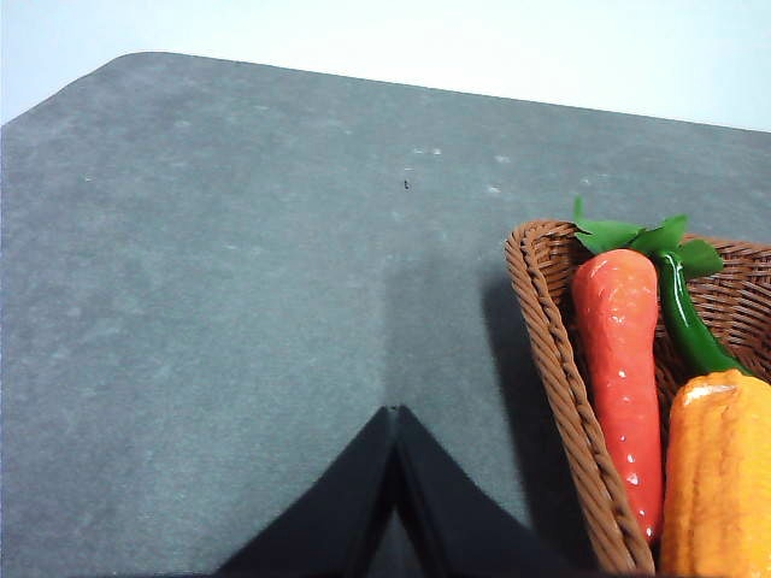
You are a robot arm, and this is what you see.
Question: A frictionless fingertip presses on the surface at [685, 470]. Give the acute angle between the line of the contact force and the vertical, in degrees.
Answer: 61 deg

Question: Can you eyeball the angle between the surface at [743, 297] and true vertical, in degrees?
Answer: 20 deg

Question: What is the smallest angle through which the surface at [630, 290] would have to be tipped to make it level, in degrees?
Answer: 27 deg

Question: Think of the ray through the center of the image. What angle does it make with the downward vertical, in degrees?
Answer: 53 deg

